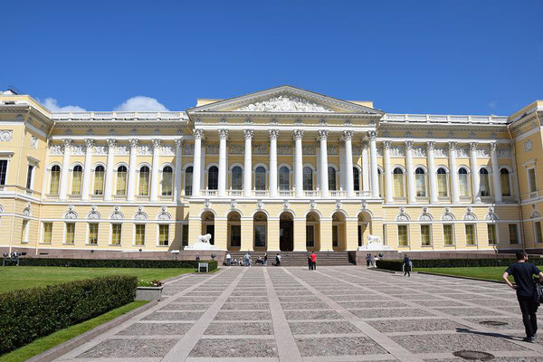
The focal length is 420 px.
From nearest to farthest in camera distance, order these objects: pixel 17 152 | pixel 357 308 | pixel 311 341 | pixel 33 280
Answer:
pixel 311 341
pixel 357 308
pixel 33 280
pixel 17 152

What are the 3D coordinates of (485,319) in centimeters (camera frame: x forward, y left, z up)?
(1084, -559, -363)

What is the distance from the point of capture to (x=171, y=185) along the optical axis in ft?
162

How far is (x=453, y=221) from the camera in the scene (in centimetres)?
4912

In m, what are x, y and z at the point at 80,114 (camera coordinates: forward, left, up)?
(49.91, 22.90, 8.00)

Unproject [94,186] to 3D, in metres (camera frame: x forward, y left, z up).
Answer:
(49.12, 20.94, -0.70)

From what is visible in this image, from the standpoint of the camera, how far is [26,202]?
44406mm

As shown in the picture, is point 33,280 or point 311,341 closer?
point 311,341

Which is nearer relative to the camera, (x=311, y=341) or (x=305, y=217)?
(x=311, y=341)

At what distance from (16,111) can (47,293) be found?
42.0 metres

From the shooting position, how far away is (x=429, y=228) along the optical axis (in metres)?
49.5

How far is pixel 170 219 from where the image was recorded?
48.1m

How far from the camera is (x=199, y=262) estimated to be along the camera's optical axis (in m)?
30.1

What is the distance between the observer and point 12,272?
24719 mm

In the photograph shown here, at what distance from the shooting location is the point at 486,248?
48469 millimetres

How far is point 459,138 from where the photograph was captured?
167 feet

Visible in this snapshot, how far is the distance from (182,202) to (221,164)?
24.0ft

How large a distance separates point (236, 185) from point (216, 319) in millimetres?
38307

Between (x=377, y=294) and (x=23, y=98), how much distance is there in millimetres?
43562

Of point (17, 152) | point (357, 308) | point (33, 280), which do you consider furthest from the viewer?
point (17, 152)

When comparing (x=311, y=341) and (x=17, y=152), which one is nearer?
(x=311, y=341)

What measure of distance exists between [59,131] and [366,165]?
36.6m

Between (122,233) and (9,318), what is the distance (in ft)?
139
